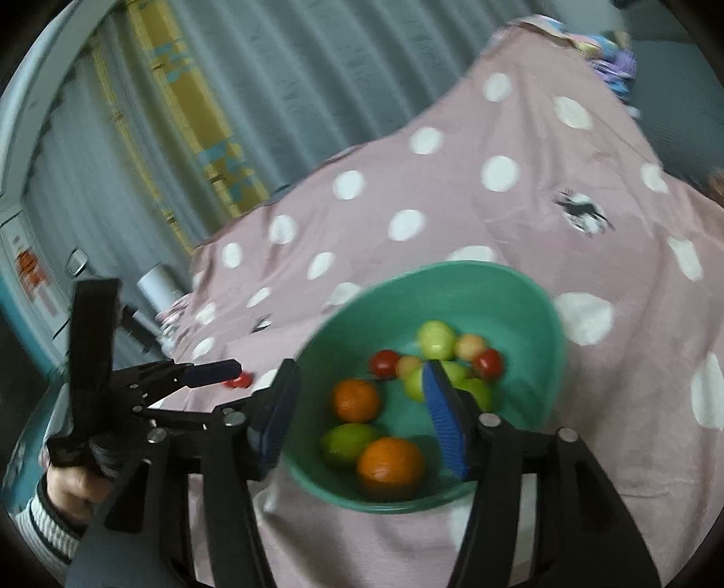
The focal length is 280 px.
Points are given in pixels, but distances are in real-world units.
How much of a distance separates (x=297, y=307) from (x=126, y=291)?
162.8 centimetres

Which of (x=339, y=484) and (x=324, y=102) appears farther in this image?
(x=324, y=102)

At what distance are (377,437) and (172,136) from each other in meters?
1.376

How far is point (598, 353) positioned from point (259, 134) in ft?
3.810

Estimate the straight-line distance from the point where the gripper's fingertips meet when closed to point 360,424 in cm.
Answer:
9.5

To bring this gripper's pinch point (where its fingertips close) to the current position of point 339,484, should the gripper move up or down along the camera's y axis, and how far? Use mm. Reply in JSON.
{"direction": "down", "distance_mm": 93}

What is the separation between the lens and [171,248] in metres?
1.188

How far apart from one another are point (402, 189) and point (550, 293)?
37.3 cm

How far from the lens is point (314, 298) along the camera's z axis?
1.634 feet

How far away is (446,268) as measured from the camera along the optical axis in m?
0.233

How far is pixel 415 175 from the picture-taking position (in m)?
0.515

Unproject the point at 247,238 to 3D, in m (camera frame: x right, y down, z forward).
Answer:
(-0.314, -0.154, 0.691)

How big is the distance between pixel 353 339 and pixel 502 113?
473mm

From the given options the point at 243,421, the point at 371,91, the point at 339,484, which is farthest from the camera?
the point at 371,91

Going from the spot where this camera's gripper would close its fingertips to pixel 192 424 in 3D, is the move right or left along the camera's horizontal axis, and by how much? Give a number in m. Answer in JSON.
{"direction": "left", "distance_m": 0.094}

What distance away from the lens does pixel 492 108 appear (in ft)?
1.305

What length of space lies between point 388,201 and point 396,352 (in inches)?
14.61

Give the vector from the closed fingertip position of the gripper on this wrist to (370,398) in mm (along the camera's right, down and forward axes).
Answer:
(5, 50, 94)

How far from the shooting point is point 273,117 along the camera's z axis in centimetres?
87.0

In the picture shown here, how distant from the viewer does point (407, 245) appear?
0.476 metres

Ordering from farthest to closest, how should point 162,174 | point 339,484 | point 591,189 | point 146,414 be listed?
point 162,174 > point 591,189 > point 339,484 > point 146,414

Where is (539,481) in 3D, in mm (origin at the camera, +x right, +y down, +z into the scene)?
(54, 58, 59)

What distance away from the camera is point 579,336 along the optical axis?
189 millimetres

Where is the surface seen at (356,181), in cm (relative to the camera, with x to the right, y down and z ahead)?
(-1.7, -25.4, 58.3)

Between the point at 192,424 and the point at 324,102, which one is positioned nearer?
the point at 192,424

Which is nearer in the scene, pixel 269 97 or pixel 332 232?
pixel 332 232

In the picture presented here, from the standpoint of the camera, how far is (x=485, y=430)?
0.071 m
